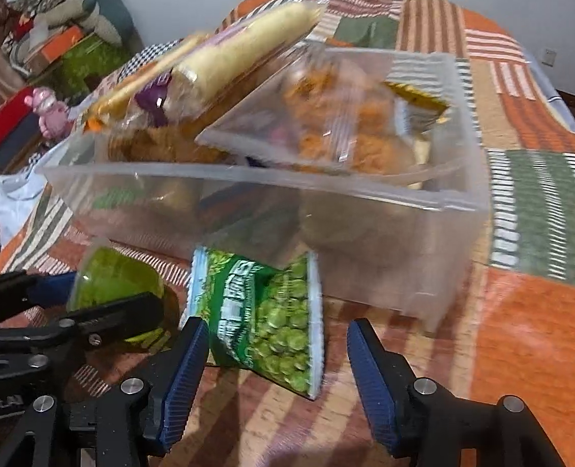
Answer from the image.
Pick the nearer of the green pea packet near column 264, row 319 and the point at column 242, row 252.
The green pea packet near column 264, row 319

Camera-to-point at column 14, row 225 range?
509 millimetres

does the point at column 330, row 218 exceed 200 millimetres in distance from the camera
No

